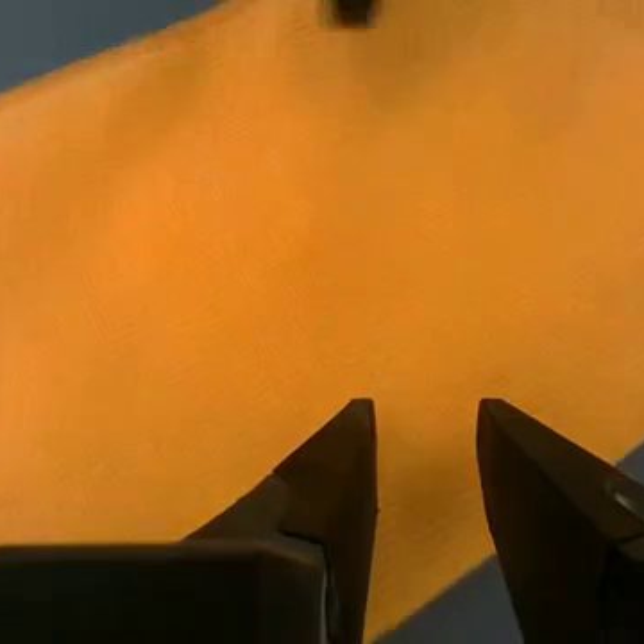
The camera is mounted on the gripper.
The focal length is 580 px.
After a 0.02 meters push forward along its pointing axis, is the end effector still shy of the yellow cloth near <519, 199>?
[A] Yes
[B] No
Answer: A
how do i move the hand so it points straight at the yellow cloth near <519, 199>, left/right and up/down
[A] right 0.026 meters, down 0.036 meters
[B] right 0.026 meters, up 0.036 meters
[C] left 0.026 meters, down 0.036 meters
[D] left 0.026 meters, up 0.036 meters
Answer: B
